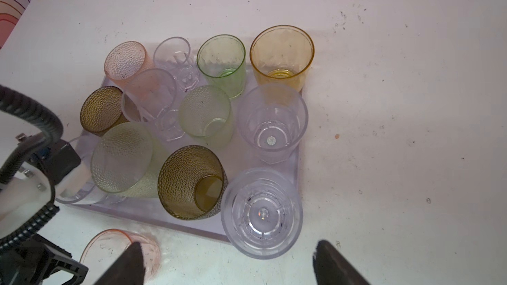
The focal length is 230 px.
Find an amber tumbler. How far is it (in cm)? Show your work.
Pixel: (100, 115)
Edges: (80, 123), (120, 100)
Size in the image = √((120 - 80)² + (123 - 100)²) = 46 px
True size ≈ 6.6 cm
Depth = focal length · true size / size in the image = 230 · 6.6 / 46 = 33.0 cm
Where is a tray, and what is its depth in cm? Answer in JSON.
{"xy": [139, 209], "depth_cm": 35.3}
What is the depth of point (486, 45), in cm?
34.9
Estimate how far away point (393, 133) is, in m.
0.327
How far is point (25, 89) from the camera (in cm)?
51.3
